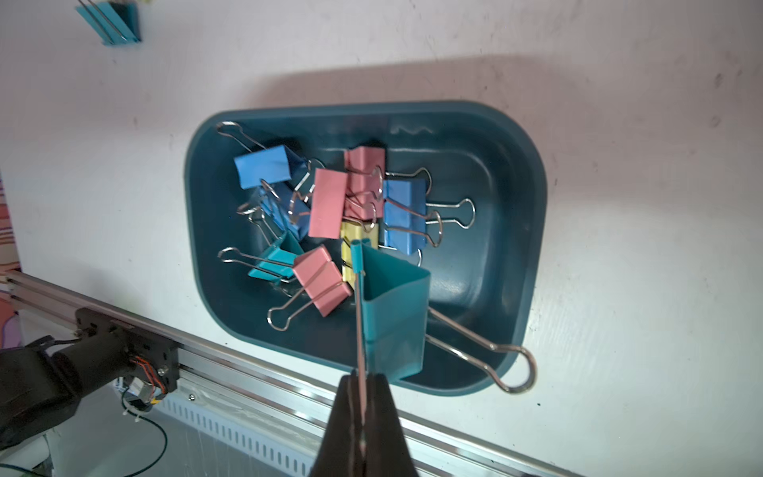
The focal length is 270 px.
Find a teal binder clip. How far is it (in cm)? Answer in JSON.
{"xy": [112, 18], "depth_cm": 26.5}
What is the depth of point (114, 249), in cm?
35.6
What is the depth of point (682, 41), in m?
0.156
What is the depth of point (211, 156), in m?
0.211
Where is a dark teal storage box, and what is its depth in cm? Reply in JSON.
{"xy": [478, 153], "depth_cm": 19.2}
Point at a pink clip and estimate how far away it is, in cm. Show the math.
Pixel: (327, 207)
Endpoints: (311, 202), (344, 205)
Apparent span = √((344 − 311)² + (205 − 202)²) = 33 px
True span ≈ 2.6 cm
Distance from the camera = focal length × true span ÷ apparent span = 270 × 2.6 ÷ 33 = 21.3 cm
